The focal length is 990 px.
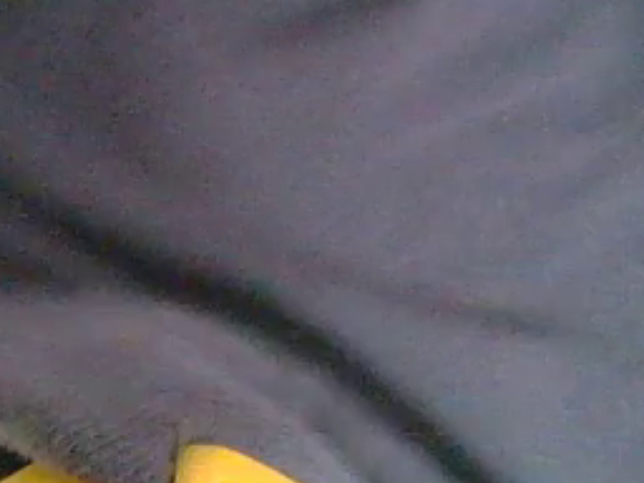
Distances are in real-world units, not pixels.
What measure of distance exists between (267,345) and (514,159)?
0.290 feet

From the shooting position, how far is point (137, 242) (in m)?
0.21

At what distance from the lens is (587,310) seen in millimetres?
294

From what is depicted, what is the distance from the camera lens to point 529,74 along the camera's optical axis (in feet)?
0.89

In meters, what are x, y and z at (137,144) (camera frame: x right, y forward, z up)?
(-0.039, 0.208, 0.020)

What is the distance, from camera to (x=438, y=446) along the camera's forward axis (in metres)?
0.27

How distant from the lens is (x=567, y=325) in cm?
29.1

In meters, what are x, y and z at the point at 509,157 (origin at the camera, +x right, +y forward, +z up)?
(0.048, 0.272, 0.023)

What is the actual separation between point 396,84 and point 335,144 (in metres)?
0.02

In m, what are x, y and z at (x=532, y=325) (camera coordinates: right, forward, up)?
(0.055, 0.283, -0.022)

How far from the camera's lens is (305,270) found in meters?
0.24

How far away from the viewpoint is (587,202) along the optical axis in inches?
11.37

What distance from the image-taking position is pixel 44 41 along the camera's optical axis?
0.637ft

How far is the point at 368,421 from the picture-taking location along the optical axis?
0.822 ft

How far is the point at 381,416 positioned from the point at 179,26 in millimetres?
108

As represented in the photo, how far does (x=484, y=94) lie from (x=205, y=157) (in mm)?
83

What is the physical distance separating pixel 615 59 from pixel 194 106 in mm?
132
